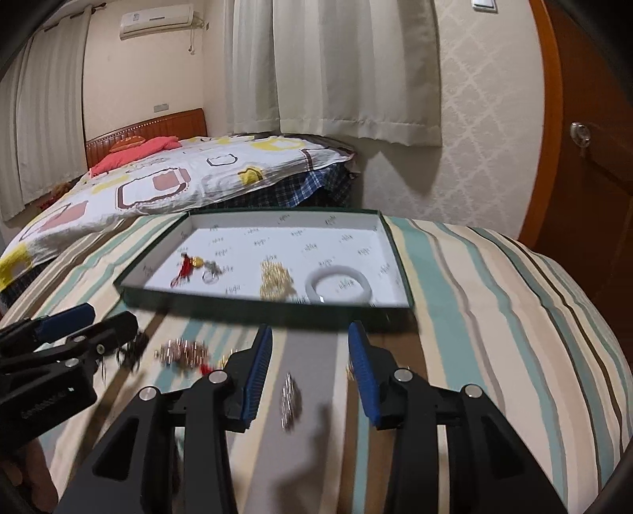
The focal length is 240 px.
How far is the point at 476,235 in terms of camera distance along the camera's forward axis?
0.397 metres

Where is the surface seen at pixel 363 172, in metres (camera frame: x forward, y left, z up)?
(0.950, -0.234, 0.419)

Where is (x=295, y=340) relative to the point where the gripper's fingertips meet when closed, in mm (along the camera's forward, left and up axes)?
(80, 13, -25)

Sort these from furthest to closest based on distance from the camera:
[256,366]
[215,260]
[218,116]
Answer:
1. [218,116]
2. [215,260]
3. [256,366]

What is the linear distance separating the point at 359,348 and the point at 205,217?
0.374 metres

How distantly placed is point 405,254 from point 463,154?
0.568 m

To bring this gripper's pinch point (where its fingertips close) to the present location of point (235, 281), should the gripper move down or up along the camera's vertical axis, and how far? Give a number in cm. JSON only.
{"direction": "up", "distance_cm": 2.4}

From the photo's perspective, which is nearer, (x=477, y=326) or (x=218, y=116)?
(x=477, y=326)

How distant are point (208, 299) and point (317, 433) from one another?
0.483 feet

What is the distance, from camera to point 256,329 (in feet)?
0.721

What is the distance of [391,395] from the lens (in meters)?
0.070

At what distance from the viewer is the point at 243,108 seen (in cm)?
120.8

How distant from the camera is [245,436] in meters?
0.136

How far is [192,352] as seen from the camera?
18.5 centimetres

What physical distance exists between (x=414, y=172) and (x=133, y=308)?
2.926 ft

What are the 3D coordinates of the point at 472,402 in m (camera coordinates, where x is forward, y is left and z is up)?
(0.057, -0.054, -0.043)

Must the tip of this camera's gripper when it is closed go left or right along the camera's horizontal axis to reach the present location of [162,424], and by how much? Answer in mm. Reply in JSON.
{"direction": "left", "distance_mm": 48}

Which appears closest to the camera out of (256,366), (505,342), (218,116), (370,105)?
(256,366)

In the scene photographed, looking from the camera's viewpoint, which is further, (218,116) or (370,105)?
(218,116)

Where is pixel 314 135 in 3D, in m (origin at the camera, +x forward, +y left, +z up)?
(1.033, -0.029, 0.648)

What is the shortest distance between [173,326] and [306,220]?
250 mm

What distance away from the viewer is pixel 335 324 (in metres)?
0.210

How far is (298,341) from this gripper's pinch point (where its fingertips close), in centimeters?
8.5

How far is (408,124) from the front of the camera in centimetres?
60.4

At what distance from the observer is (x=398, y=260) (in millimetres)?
252
